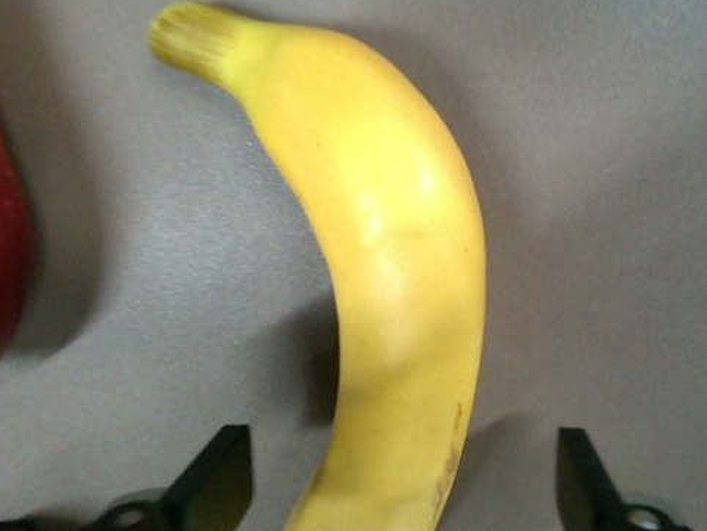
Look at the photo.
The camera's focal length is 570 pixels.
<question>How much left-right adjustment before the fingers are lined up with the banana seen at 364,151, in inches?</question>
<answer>left: 0.2</answer>
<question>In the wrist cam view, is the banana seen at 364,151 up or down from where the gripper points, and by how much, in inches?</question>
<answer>up: 3.4</answer>
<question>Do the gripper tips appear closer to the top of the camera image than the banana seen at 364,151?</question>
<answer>no</answer>
